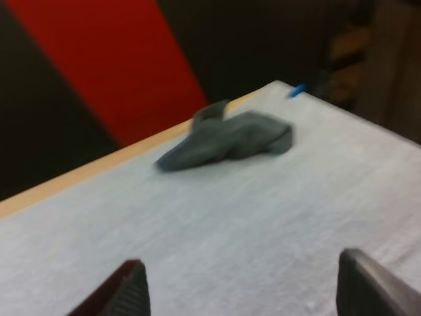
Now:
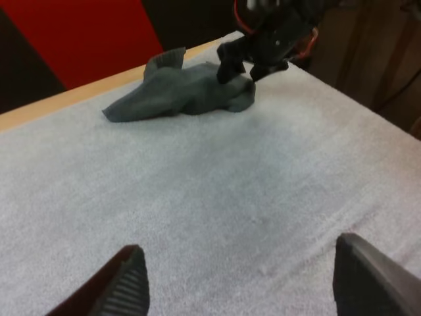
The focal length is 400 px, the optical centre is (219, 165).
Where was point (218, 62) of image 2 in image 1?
[260, 109]
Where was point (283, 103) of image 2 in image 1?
[322, 143]
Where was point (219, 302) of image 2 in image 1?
out of view
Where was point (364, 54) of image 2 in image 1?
[408, 89]
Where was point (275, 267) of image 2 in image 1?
[322, 304]
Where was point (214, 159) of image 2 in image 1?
[256, 201]
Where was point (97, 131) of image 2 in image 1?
[149, 181]
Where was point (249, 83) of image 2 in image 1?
[287, 127]
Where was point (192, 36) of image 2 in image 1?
[235, 88]
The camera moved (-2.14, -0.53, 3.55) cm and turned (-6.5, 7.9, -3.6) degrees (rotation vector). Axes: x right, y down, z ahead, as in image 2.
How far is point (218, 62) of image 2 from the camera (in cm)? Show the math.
In image 1: (260, 109)
Lens distortion: small
Without the rotation = (260, 109) rotated by (6.5, -7.9, 3.6) degrees = (210, 63)
Disparity in x = 210 - 218 = -8 px, too small to triangulate
Depth ≈ 75.5 cm
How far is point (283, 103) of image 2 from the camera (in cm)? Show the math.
In image 1: (322, 143)
Lens distortion: small
Without the rotation = (322, 143) rotated by (6.5, -7.9, 3.6) degrees = (268, 103)
Disparity in x = 268 - 283 = -15 px
Pixels from centre = 268 - 219 = 49 px
Depth = (focal length · move right - pixels from centre · move ahead) / disparity = (400 · (-2.14) - 49 · 3.55) / (-15) = (-856 - 173.95) / (-15) = -1029.95 / (-15) = 68.7 cm
